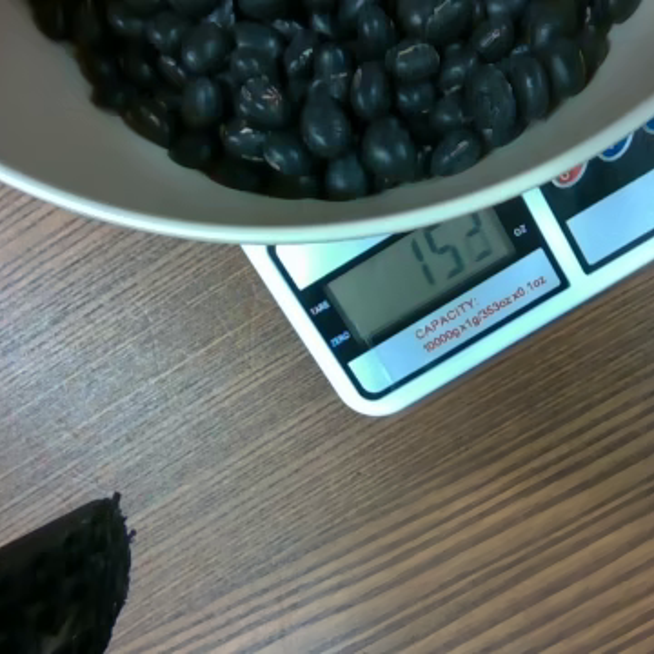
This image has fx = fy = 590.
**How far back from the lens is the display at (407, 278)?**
Depth: 0.17 metres.

